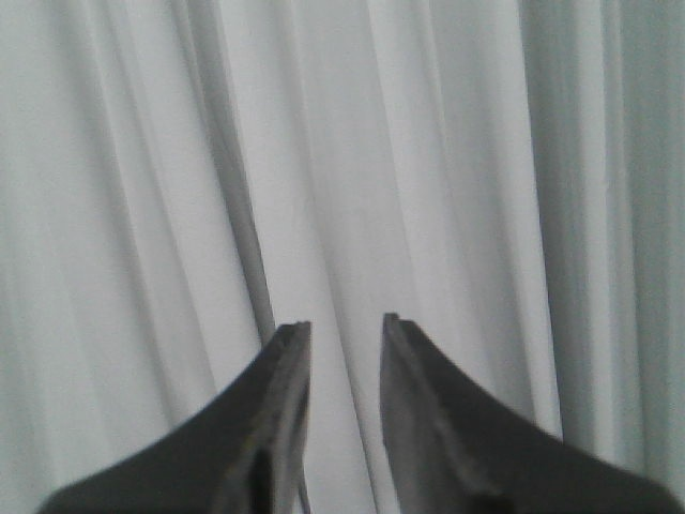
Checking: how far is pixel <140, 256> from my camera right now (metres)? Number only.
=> 0.670
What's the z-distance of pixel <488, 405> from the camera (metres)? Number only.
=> 0.082
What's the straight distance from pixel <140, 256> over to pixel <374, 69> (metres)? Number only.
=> 0.370
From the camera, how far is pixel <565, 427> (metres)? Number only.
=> 0.680
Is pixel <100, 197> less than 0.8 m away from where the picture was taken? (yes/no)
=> yes
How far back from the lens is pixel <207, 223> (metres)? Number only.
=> 0.626
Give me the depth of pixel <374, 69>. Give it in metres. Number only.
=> 0.585
